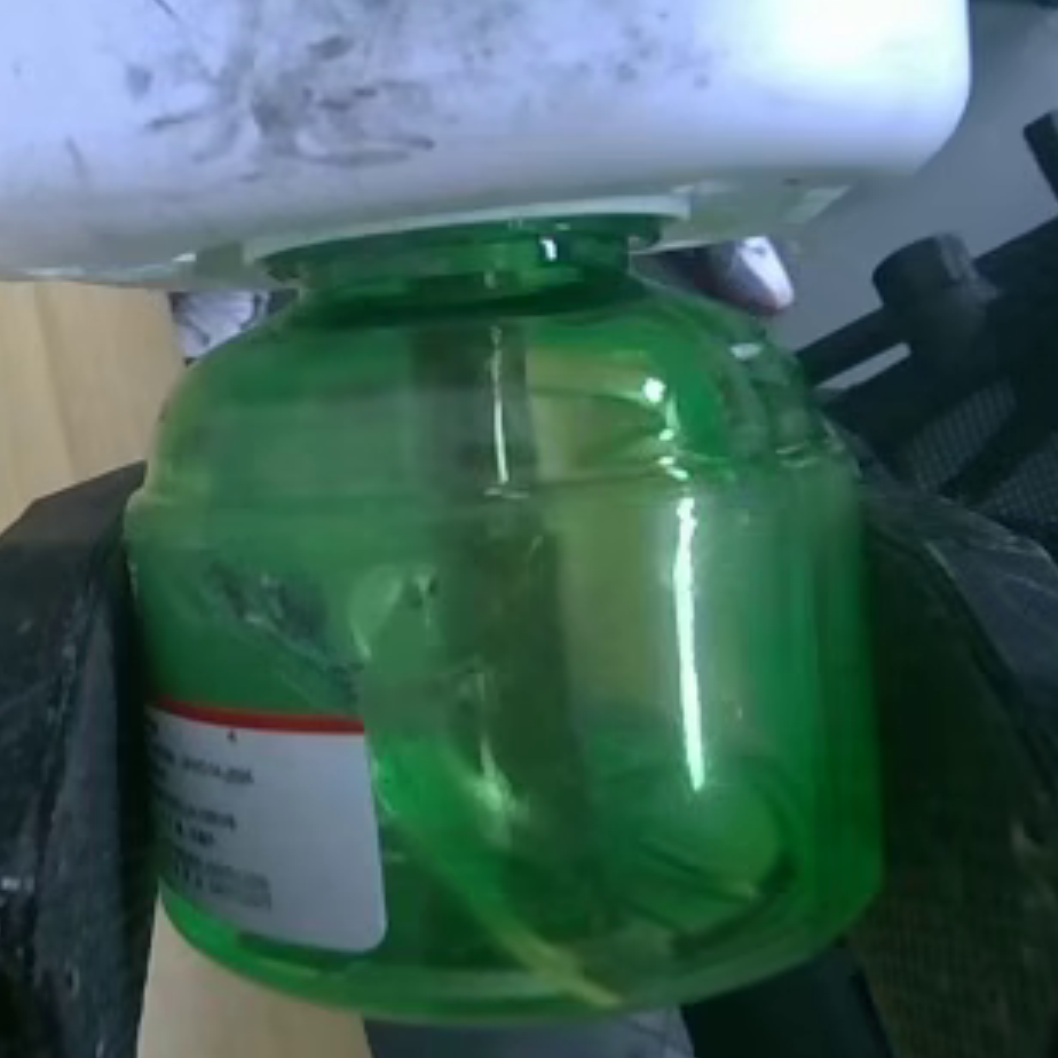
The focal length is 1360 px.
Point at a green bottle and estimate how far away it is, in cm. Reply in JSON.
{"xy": [496, 527], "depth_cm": 6.6}
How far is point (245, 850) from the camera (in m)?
0.071
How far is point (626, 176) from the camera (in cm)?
6.0
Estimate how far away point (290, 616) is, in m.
0.068
